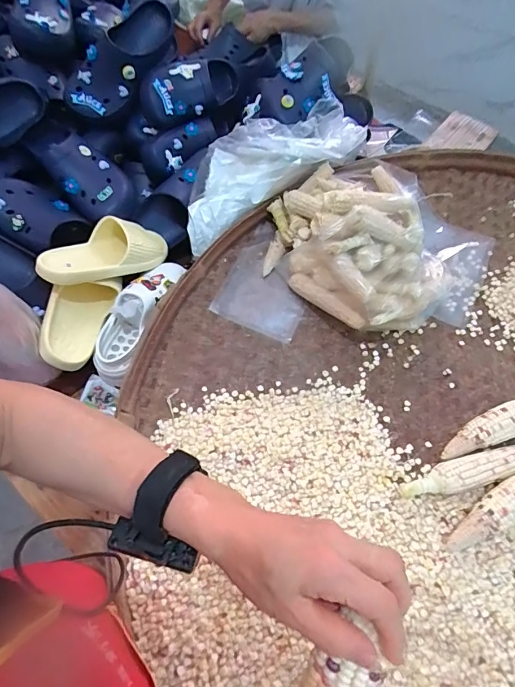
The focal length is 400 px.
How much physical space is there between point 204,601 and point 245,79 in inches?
44.00

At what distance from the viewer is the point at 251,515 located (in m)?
0.274

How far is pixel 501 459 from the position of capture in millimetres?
574

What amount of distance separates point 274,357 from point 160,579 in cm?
37.1

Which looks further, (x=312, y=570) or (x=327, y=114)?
(x=327, y=114)

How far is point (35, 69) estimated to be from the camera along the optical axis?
81.1 centimetres

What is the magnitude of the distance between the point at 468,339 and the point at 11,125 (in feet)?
3.041

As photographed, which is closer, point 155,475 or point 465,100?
point 155,475

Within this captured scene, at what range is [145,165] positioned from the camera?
824 millimetres

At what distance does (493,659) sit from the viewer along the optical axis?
1.584 ft

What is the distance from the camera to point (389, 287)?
0.684 metres

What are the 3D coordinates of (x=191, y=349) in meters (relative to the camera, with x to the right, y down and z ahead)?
(-0.116, 0.011, 0.706)

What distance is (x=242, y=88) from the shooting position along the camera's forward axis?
100.3cm

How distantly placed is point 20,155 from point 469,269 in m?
0.878

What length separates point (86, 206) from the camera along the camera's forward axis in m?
0.727

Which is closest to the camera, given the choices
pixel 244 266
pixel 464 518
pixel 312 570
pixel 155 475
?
pixel 312 570

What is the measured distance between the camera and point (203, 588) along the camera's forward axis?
0.520 m

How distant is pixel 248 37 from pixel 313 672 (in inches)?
54.82

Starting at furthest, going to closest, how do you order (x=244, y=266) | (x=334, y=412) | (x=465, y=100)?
(x=465, y=100) > (x=244, y=266) > (x=334, y=412)

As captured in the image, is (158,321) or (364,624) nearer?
(364,624)

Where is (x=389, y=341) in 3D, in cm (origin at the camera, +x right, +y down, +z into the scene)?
(23.9, -0.4, 73.0)

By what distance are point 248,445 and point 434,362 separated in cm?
35.6

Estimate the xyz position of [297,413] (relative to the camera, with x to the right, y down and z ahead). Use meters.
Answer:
(0.063, 0.112, 0.641)
